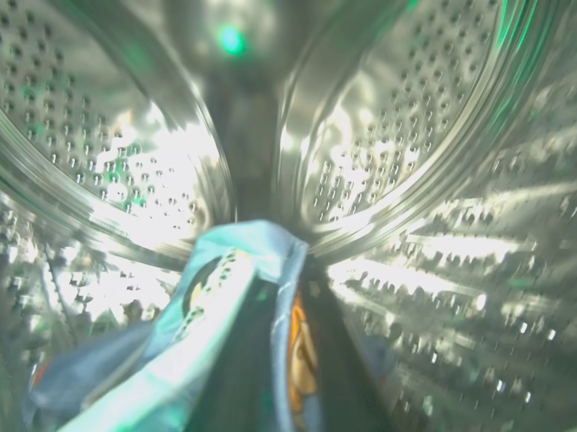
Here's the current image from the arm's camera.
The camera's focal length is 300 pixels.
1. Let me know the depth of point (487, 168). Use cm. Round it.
25 cm
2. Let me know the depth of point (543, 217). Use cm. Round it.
21 cm
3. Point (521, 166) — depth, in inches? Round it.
9 in
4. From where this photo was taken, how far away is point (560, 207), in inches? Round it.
8 in
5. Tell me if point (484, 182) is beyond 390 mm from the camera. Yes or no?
no
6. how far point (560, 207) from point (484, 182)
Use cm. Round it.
6 cm
